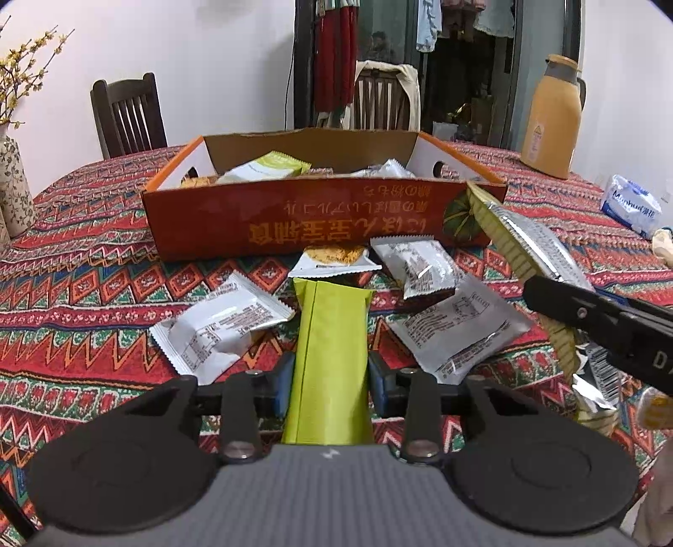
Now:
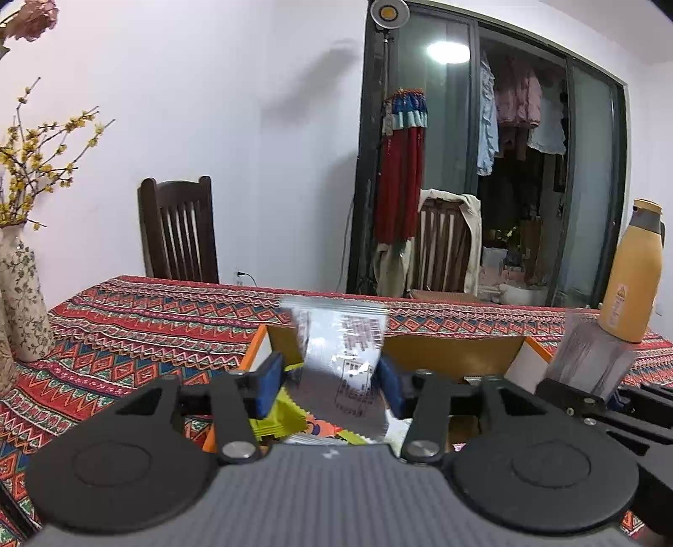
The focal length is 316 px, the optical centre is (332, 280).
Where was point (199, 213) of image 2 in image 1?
[145, 104]
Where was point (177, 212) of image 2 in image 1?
[126, 106]
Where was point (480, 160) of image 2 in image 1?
[421, 37]
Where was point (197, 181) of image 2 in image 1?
[141, 78]
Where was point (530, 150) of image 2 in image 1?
[477, 32]
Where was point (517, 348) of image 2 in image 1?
[412, 140]
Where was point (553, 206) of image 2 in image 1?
[504, 86]
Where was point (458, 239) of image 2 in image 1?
[397, 105]
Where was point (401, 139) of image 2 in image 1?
[333, 18]
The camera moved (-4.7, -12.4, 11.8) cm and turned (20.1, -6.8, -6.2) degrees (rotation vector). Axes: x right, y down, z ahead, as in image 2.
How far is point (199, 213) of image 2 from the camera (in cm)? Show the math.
Match in image 1: (145, 104)
Lens distortion: too large to triangulate
Depth by eye ≈ 103.5 cm
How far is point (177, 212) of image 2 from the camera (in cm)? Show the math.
Match in image 1: (126, 106)
Lens distortion: too large to triangulate
Depth by eye ≈ 87.1 cm
